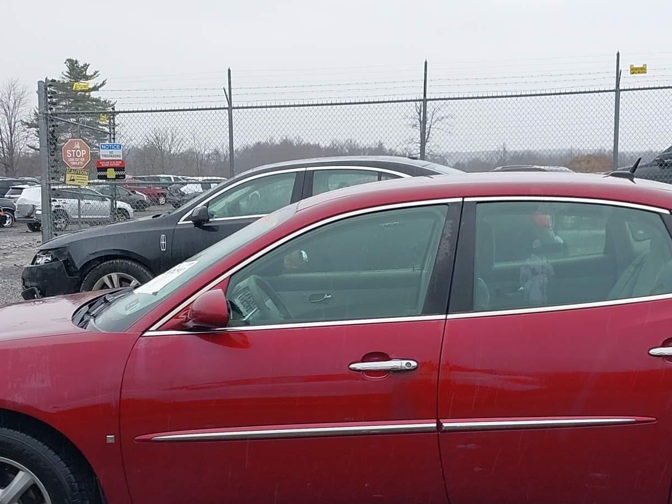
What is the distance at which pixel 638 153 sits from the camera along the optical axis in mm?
14460

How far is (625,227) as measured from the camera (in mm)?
3922

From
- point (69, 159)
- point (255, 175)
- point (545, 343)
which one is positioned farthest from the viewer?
point (69, 159)

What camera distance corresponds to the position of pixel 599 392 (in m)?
3.64

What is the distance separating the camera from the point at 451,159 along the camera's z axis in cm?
1514

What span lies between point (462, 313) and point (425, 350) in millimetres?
202

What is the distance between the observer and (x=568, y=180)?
4.09 meters

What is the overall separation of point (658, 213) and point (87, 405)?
2.24 metres

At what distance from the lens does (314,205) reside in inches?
166

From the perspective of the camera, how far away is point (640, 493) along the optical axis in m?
3.71

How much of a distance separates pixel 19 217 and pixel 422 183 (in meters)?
32.9

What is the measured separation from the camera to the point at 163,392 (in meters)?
3.81

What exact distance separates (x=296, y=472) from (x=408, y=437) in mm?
430

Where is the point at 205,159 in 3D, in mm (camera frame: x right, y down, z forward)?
(-2045, -1437, 16863)

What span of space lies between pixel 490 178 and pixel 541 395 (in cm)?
95

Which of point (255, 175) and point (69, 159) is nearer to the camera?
point (255, 175)

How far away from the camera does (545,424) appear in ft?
12.0

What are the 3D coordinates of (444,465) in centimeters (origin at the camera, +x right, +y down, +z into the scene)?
(39, 77, 372)

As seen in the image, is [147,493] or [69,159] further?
[69,159]

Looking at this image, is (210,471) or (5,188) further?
(5,188)

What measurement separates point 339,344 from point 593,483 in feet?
3.47

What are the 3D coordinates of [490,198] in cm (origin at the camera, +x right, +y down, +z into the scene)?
(60, -21, 401)

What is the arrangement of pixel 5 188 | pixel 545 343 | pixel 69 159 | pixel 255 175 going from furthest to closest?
1. pixel 5 188
2. pixel 69 159
3. pixel 255 175
4. pixel 545 343
